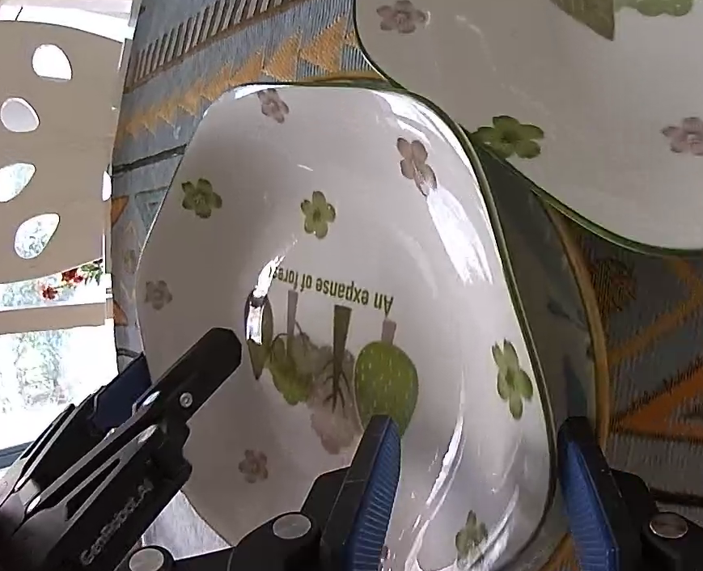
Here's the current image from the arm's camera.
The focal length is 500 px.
Operator: Depth of the spot at pixel column 604, row 266 from the viewer? Round it.
Robot: 5 in
Operator: Does the camera see the spot at pixel column 536, row 96 from a shorter distance than the spot at pixel column 194, row 282? Answer yes or no.
Robot: yes
Operator: Checking: how far is the spot at pixel column 603, row 553 from my camera right now? Round it.
Robot: 3 in
Operator: please estimate depth for the spot at pixel column 199, row 374
Round it.
Robot: 7 in
Operator: Depth comparison between the spot at pixel column 664, row 142 and the spot at pixel column 155, row 476: which is farther?
Robot: the spot at pixel column 155, row 476
Operator: How long would a straight line from the spot at pixel column 536, row 96 to the spot at pixel column 199, row 374 be? Round it.
Robot: 6 in
